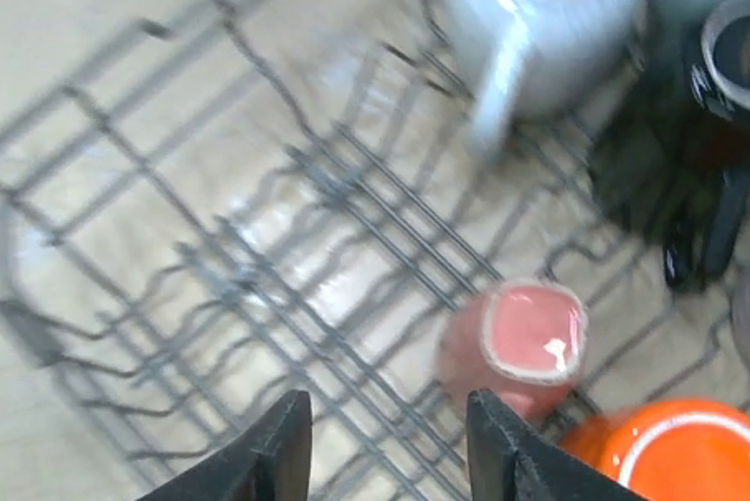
Relative to the hand, does the pink cup at (x=514, y=349) fall on the left or right?
[A] left [B] right
Answer: B
Do you know how far the fingertips are from the rack at (x=151, y=257)?
[A] 38.2 cm [B] 26.9 cm
Answer: B
find the forward offset of the pink cup at (x=514, y=349) from the fingertips along the tool axis
[A] 2.3 cm [B] 4.1 cm [C] 7.5 cm
Answer: C
